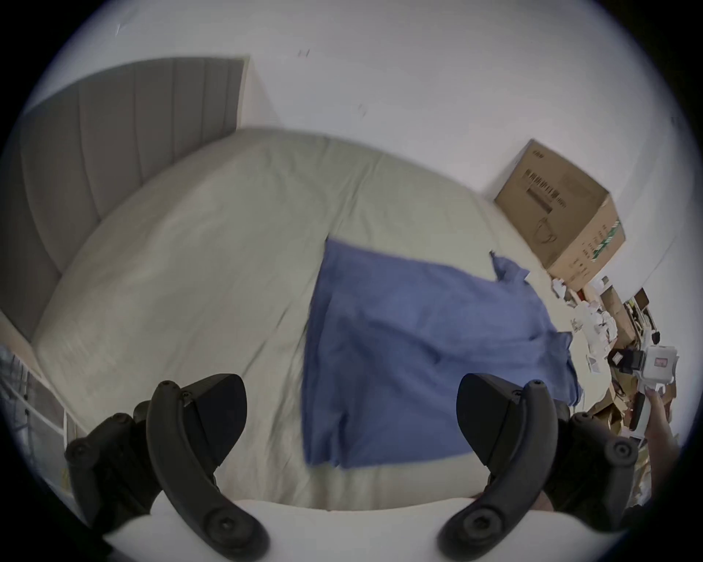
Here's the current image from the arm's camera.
Checking the surface at x=270, y=398 against the surface at x=214, y=170, the one with less depth is the surface at x=270, y=398.
Checking the surface at x=238, y=349 against the surface at x=259, y=412, the one with less depth is the surface at x=259, y=412.
Checking the surface at x=362, y=111 against the surface at x=214, y=265, the one with less depth is the surface at x=214, y=265.
From where the picture was taken, the surface at x=456, y=213 is about 0.615 m away.
The distance separating the surface at x=270, y=398 and the surface at x=214, y=170 is roughly 0.547 m.
